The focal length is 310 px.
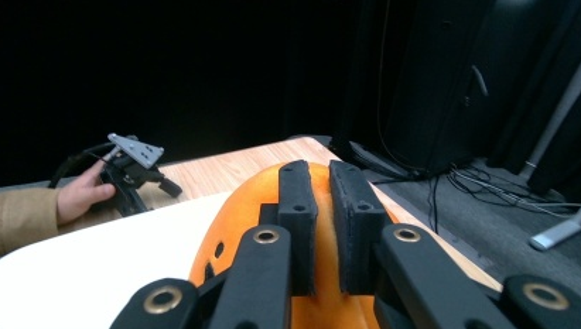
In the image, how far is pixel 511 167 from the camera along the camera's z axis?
1974 mm

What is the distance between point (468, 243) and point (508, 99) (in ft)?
3.187

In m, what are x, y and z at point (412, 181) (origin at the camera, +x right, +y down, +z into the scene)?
(0.721, 0.101, 1.818)

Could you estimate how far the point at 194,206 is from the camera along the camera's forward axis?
1.173ft

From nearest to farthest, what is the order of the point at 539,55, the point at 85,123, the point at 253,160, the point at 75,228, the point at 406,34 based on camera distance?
1. the point at 75,228
2. the point at 253,160
3. the point at 85,123
4. the point at 406,34
5. the point at 539,55

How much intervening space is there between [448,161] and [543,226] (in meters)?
0.549

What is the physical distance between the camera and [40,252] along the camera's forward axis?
0.290 m

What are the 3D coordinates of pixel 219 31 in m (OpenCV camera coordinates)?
(-0.318, -0.599, 1.378)

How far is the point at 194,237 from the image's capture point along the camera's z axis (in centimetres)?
37.9

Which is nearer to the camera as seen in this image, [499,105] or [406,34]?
[406,34]

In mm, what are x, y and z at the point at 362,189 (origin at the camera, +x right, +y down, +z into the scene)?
(21, 7, 88)

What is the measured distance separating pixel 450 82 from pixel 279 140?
967mm

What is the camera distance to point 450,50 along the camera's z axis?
4.606 ft

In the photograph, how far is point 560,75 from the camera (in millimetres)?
1656

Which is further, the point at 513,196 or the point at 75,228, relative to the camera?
the point at 513,196

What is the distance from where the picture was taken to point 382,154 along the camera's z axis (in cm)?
187.3

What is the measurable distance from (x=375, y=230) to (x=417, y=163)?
1801 mm

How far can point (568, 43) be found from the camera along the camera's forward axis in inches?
62.81

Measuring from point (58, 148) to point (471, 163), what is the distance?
2288mm

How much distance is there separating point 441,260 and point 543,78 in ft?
7.312

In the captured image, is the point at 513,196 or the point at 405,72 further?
the point at 513,196

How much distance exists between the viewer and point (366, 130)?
186.8 cm

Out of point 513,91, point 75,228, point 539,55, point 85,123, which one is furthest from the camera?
point 513,91
